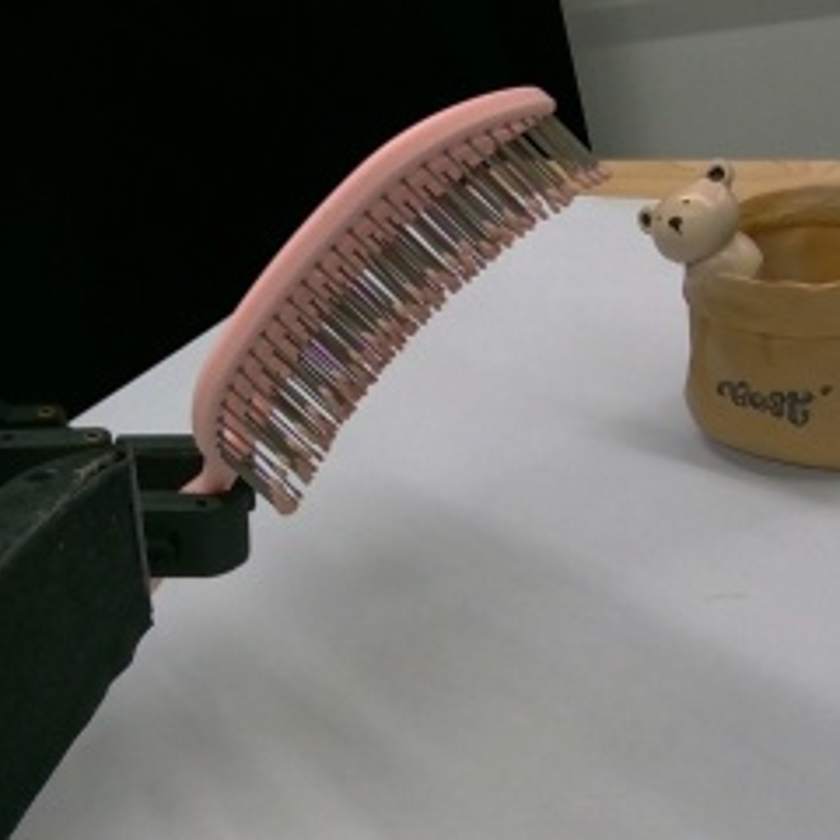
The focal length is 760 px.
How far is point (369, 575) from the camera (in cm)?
30.2
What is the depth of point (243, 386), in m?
0.177
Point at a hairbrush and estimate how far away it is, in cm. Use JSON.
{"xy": [488, 166], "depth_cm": 17.1}
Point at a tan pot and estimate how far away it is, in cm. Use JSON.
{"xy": [813, 372], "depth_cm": 23.6}
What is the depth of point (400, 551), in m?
0.307
